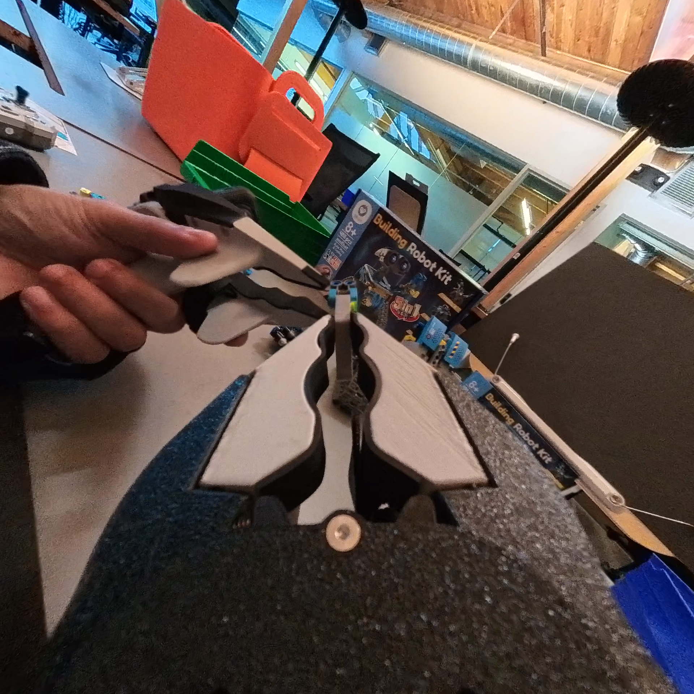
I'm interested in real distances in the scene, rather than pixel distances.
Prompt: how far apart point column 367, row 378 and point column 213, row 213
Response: Roughly 14.0 cm.

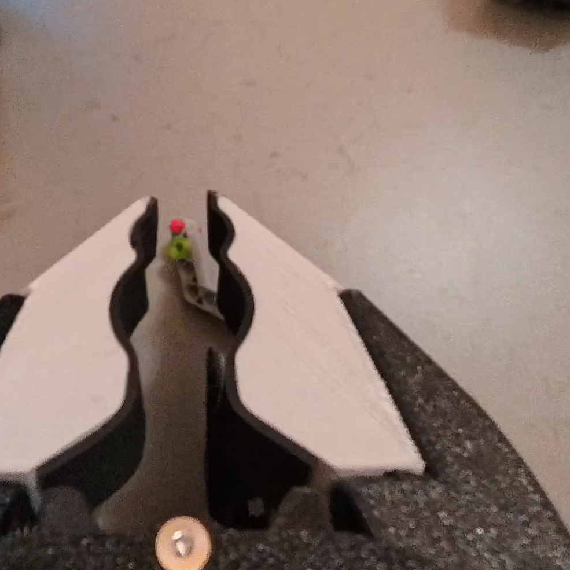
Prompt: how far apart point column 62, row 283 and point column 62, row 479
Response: Roughly 4.2 cm.

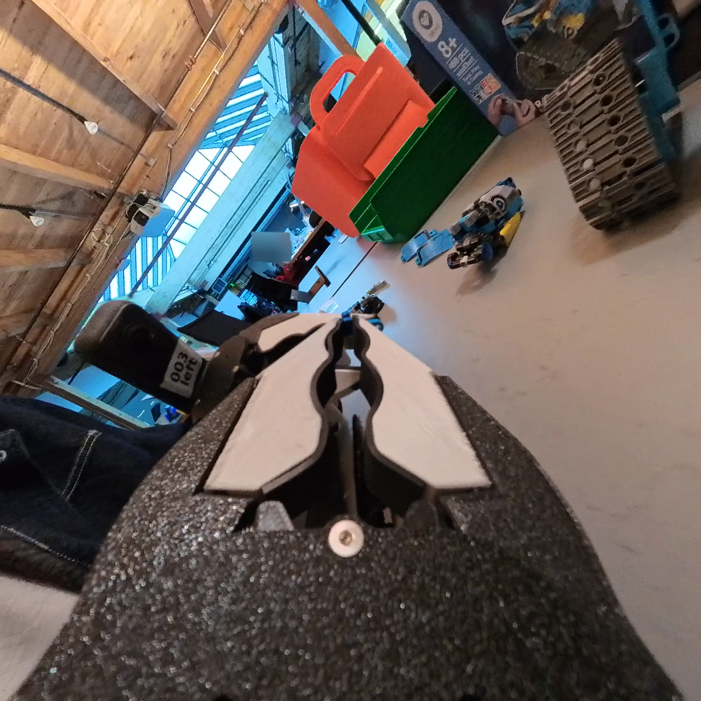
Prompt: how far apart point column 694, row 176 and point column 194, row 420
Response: Roughly 35.5 cm.

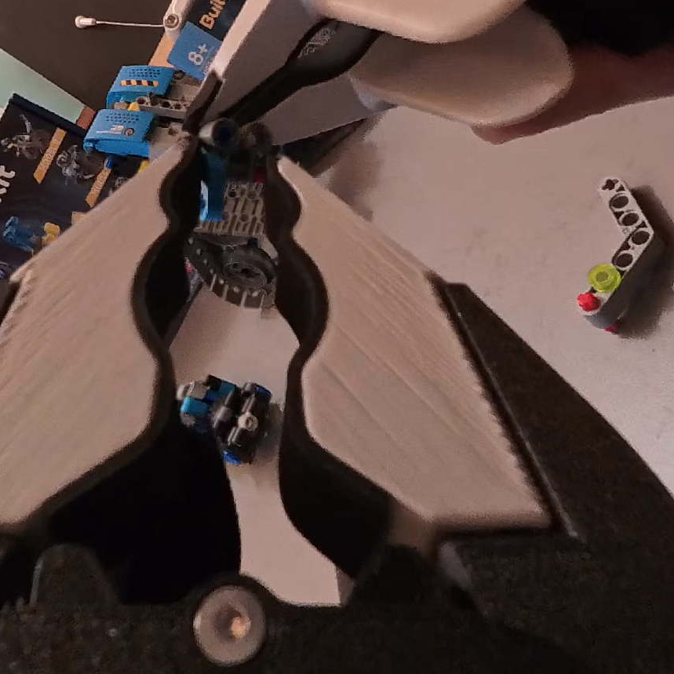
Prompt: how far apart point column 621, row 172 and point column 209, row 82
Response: Roughly 14.9 cm.

